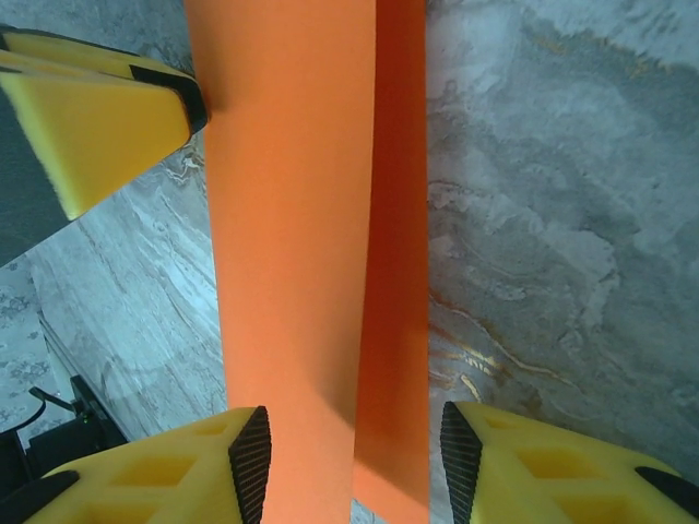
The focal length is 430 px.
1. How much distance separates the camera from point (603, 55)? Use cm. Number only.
6.4
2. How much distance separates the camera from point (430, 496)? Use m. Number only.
0.118
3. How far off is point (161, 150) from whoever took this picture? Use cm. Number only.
11.9
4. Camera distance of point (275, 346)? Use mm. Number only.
151
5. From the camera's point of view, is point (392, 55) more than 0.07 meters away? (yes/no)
yes
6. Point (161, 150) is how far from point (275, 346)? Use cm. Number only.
7.4
